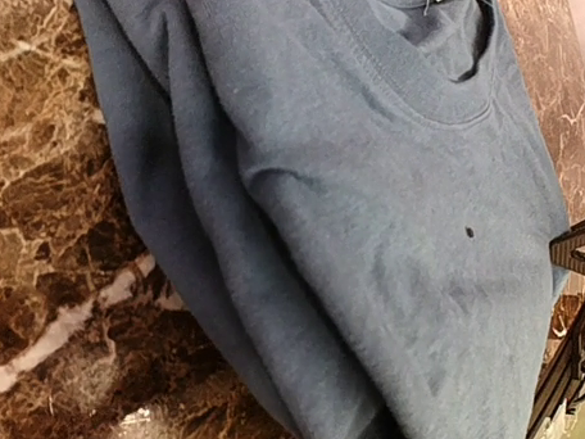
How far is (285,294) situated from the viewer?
10.3 centimetres

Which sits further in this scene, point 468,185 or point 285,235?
point 468,185

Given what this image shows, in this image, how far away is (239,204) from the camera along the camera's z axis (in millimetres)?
107

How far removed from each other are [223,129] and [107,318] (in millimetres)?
59

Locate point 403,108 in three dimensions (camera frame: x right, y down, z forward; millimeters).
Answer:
(40, -41, 155)

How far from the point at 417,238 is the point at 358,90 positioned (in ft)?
0.17

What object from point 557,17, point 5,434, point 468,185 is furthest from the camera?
point 557,17

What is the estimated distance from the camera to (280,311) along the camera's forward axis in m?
0.10

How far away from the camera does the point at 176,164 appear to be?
0.378 ft

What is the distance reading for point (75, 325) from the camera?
10.4 centimetres

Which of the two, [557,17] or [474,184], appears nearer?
[474,184]

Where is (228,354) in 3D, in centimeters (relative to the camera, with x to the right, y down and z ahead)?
(-1.7, 3.5, 11.0)

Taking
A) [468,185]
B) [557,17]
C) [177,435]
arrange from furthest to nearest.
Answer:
[557,17] → [468,185] → [177,435]

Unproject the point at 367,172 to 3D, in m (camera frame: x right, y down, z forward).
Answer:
(0.022, -0.014, 0.128)

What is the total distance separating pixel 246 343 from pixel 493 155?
163 millimetres

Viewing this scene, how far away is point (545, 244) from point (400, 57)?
17.2 centimetres

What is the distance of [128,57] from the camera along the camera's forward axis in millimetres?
109

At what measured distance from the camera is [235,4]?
9.9cm

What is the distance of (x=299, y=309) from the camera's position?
0.336 feet

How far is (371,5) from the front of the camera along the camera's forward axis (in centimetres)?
14.6

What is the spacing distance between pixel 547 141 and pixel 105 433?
0.40m

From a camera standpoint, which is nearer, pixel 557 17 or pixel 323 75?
pixel 323 75

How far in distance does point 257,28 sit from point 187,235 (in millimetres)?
55
